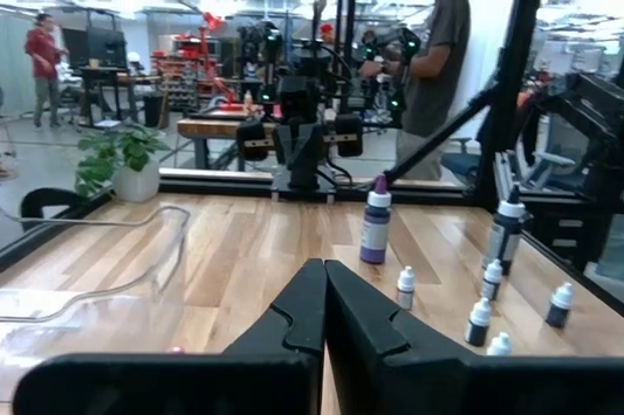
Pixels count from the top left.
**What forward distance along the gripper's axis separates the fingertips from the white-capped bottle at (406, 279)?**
275 mm

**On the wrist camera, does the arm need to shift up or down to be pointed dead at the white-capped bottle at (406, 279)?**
down

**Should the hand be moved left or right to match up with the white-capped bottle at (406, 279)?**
right

